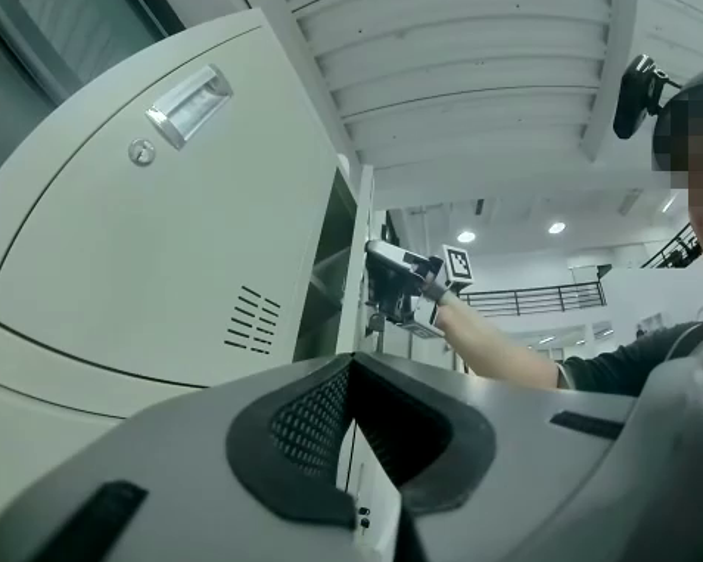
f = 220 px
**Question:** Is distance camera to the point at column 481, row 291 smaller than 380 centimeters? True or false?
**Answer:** false

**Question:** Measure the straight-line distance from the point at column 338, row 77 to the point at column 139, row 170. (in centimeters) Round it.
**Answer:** 148 centimeters

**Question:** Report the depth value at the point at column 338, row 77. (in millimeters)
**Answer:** 1033 millimeters

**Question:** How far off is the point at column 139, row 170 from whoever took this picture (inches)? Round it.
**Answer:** 4 inches

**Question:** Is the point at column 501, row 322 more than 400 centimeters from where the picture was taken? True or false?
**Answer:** true

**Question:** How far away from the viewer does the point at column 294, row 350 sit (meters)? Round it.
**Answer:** 0.29 meters

